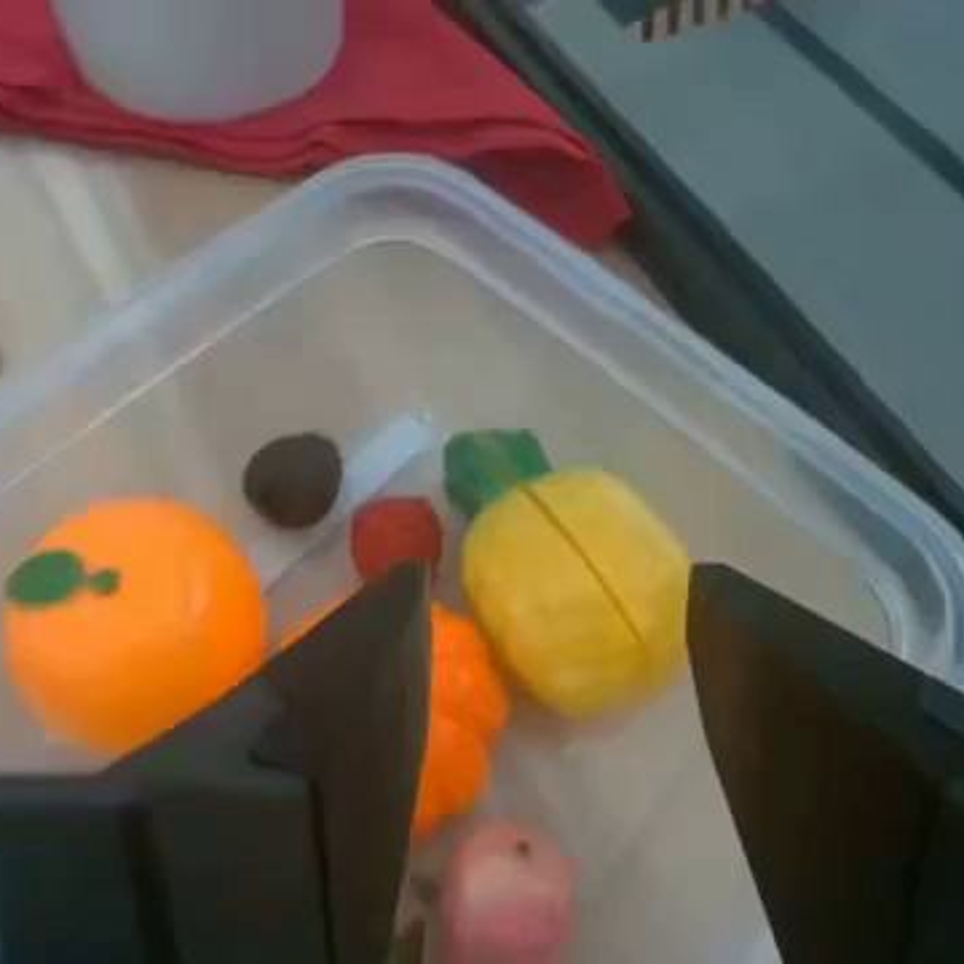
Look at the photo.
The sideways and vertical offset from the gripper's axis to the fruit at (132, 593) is 0.076 m left and 0.025 m down.
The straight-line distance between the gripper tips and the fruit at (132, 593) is 0.097 m.
